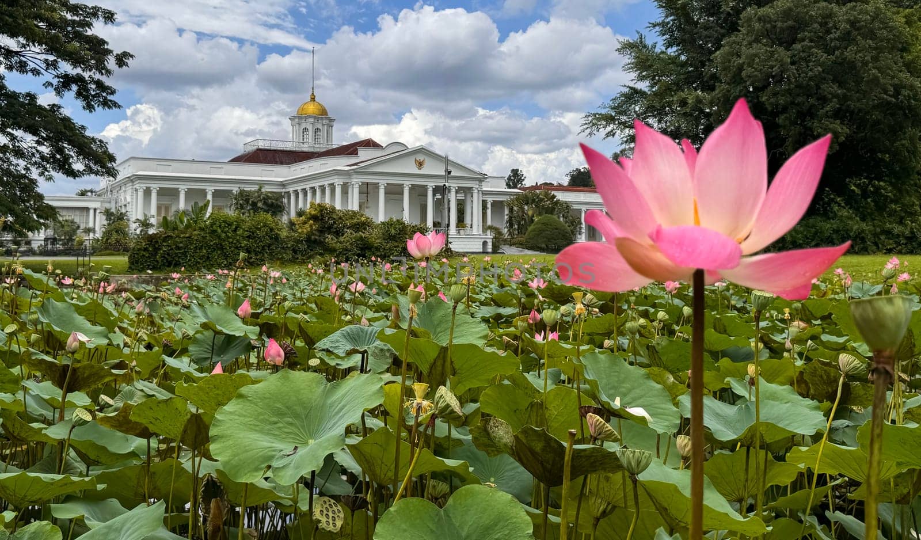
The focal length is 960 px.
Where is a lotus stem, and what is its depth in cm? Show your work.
Pixel: (403, 396)
Endpoints: (395, 501), (410, 306)
Size in the image = √((410 - 395)² + (501 - 306)²) = 196 px
Actual size ≈ 42.2 cm
Depth = focal length · actual size / size in the image = 960 · 42.2 / 196 = 206.7 cm
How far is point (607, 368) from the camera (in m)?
2.579
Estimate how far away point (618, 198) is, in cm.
131.3
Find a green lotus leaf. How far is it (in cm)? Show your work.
Pixel: (288, 423)
Endpoints: (213, 454), (382, 384)
Size in the image = √((382 - 213)² + (454 - 384)²) = 183 px
Actual size ≈ 39.8 cm
Depth = focal length · actual size / size in the image = 960 · 39.8 / 183 = 208.8 cm
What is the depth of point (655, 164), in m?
1.398
